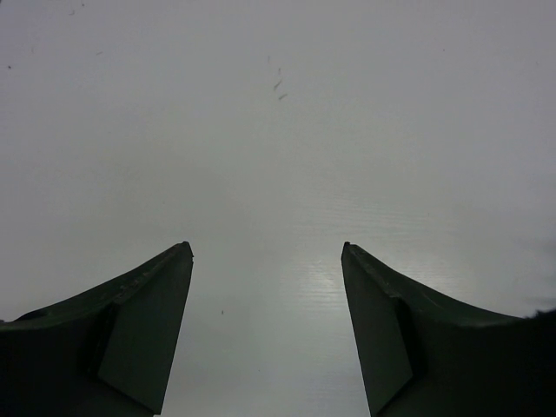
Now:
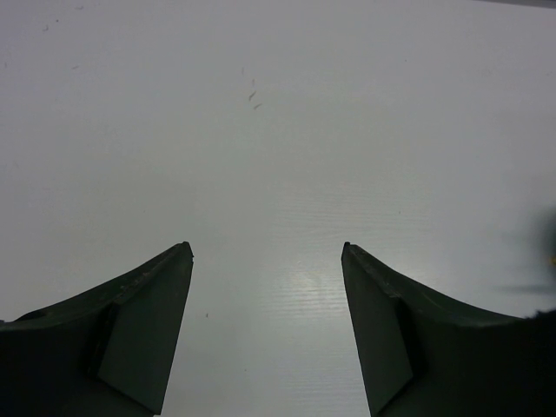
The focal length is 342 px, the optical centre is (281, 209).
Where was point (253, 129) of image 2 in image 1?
[276, 121]
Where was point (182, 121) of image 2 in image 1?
[203, 110]
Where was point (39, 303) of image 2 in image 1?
[58, 291]
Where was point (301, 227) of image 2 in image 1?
[322, 225]
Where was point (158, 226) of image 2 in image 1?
[176, 218]
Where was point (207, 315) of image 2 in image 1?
[222, 312]
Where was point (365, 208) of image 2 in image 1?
[391, 207]
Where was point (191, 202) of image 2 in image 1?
[210, 195]
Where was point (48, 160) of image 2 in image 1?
[69, 147]
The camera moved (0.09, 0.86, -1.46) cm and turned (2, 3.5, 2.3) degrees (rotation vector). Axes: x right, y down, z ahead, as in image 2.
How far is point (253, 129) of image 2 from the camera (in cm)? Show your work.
In image 1: (276, 121)
Lens distortion: small
With the camera's turn undone = (276, 121) rotated by (-2, -3.5, -2.3) degrees = (252, 134)
Disparity in y = 134 - 129 = 5 px, too small to triangulate
Estimated depth ≈ 42.5 cm
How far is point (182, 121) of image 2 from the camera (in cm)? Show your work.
In image 1: (203, 110)
Lens distortion: small
With the camera's turn undone = (203, 110) rotated by (-2, -3.5, -2.3) degrees = (178, 125)
Disparity in x = 178 - 182 = -4 px, too small to triangulate
Estimated depth ≈ 41.5 cm
